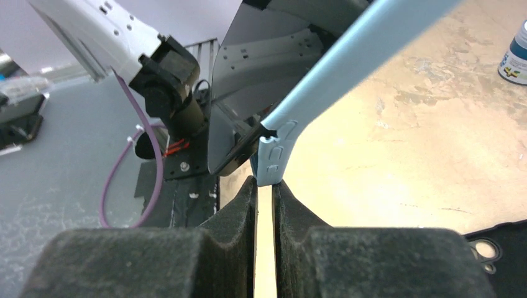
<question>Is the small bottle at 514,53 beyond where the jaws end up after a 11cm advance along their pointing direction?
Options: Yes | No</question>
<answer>Yes</answer>
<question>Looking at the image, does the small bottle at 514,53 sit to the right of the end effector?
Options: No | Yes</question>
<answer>Yes</answer>
